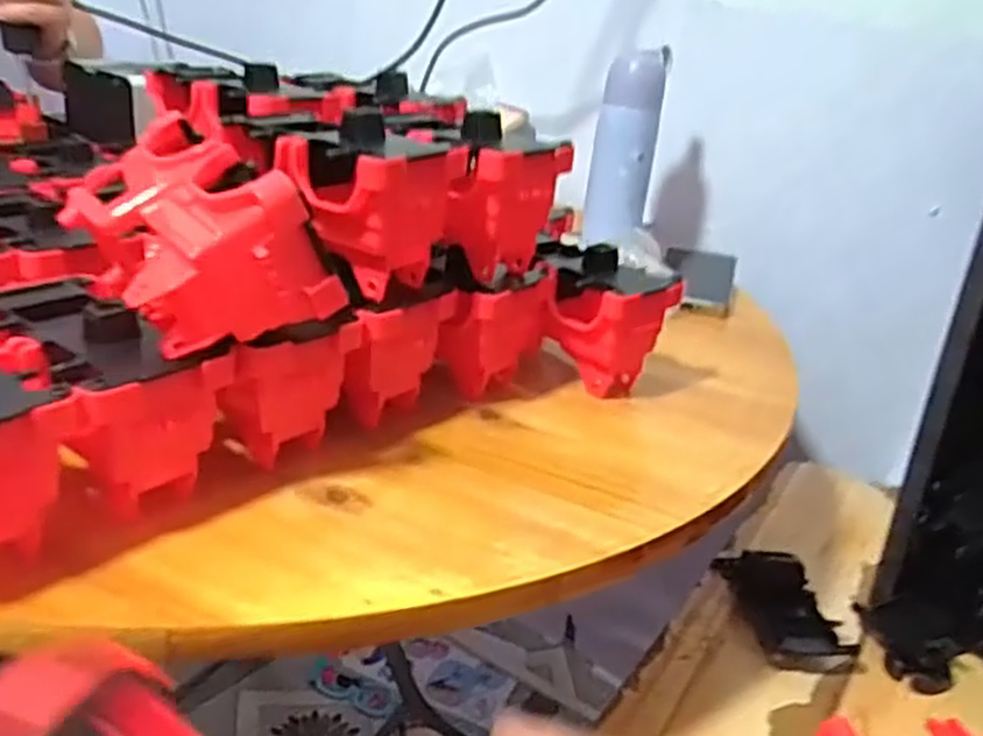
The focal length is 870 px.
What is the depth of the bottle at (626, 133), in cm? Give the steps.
Endpoints: (641, 49), (608, 243)
Actual size ≈ 21.0 cm
Size in the image = √((641 − 608)² + (243 − 49)²) = 197 px
Depth = focal length × actual size ÷ size in the image = 870 × 21.0 ÷ 197 = 92.7 cm
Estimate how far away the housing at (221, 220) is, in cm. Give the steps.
Endpoints: (160, 116), (292, 325)
Actual size ≈ 12.9 cm
Size in the image = √((292 − 160)² + (325 − 116)²) = 247 px
Depth = focal length × actual size ÷ size in the image = 870 × 12.9 ÷ 247 = 45.4 cm
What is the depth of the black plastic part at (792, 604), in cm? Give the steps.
Endpoints: (741, 550), (828, 673)
Actual size ≈ 12.3 cm
Size in the image = √((828 − 741)² + (673 − 550)²) = 151 px
Depth = focal length × actual size ÷ size in the image = 870 × 12.3 ÷ 151 = 70.9 cm
